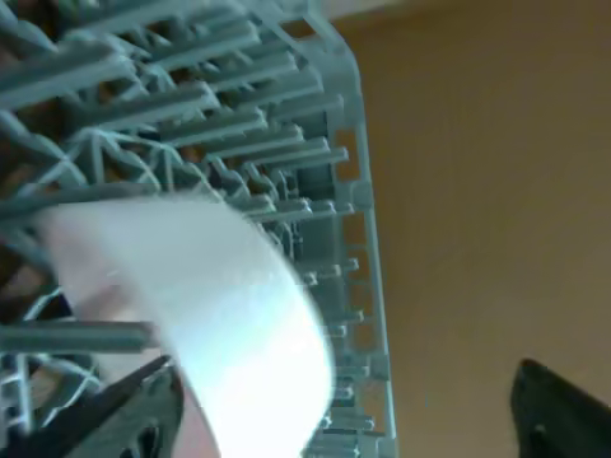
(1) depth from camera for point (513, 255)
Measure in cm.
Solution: That's 50.4 cm.
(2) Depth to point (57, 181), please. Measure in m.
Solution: 0.238 m or so.
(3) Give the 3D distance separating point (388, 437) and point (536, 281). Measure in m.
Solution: 0.262 m
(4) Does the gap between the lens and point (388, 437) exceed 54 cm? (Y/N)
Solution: N
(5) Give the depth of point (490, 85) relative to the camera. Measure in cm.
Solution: I'd say 53.1 cm.
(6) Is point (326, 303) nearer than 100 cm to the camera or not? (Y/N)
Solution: Y
